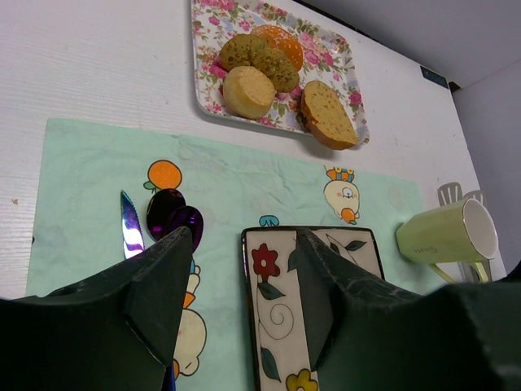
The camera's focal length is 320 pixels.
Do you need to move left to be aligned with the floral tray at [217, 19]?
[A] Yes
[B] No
A

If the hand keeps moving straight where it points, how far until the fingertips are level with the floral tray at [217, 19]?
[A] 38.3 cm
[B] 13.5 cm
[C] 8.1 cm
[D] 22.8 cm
A

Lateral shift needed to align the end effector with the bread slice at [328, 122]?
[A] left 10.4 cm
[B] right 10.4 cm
B

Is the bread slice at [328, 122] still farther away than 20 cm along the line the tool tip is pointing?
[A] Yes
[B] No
A

